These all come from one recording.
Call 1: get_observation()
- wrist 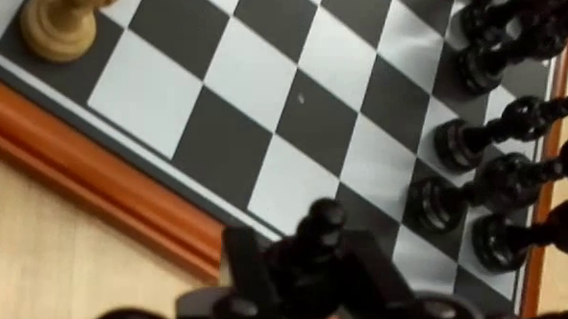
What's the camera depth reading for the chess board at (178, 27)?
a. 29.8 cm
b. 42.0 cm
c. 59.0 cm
a
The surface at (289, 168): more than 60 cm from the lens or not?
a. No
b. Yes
a
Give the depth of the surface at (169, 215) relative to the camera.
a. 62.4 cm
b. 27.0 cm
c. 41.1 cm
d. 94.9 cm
b
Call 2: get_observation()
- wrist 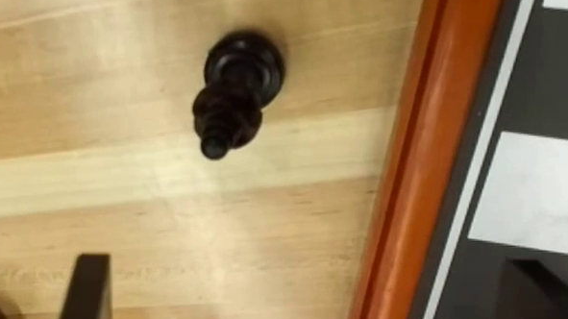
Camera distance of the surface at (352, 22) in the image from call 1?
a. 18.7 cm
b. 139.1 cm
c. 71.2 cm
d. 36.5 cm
d
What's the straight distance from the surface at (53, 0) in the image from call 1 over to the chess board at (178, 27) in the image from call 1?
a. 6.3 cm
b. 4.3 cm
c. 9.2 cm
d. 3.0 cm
a
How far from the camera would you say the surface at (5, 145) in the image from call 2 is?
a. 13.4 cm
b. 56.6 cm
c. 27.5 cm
c
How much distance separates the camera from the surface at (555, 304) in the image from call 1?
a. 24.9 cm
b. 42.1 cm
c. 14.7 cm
b
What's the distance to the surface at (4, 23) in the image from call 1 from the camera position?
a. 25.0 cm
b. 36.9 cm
a
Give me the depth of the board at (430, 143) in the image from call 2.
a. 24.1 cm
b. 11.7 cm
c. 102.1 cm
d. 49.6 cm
a
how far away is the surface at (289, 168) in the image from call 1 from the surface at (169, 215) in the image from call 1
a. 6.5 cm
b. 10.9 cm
a
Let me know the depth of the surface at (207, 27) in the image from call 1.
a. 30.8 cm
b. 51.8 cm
a
